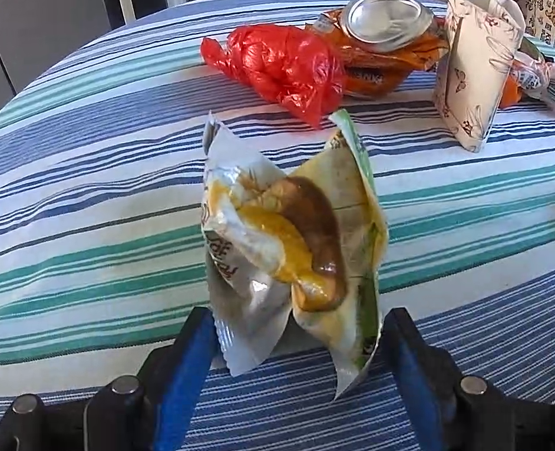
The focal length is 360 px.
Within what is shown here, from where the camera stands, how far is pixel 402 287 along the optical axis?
0.129m

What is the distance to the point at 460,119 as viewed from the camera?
7.09 inches

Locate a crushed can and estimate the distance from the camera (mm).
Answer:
(387,20), 173 mm

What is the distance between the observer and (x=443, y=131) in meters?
0.190

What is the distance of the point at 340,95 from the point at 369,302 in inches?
4.76

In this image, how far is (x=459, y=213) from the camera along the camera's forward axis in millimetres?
150

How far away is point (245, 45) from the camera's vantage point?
19.0 centimetres

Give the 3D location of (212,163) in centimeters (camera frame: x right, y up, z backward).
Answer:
(-1.9, 1.8, -10.6)

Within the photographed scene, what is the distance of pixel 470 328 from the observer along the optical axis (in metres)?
0.115

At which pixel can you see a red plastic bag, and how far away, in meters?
[287, 64], 0.176 meters

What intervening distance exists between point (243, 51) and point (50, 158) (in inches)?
5.32

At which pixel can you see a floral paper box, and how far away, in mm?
(476,70), 158 mm

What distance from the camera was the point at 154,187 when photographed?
168 millimetres

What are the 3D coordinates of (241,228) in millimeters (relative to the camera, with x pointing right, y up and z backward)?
(-10, -1, -98)

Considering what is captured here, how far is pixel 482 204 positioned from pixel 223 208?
0.125m

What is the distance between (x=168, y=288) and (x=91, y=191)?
0.077m

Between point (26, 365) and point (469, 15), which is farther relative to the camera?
point (469, 15)

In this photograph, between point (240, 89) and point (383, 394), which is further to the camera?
point (240, 89)

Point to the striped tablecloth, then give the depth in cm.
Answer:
(69,259), 14.3 cm

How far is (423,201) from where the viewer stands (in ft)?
0.510

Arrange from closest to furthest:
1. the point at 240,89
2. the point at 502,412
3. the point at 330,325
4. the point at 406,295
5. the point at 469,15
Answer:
the point at 502,412, the point at 330,325, the point at 406,295, the point at 469,15, the point at 240,89
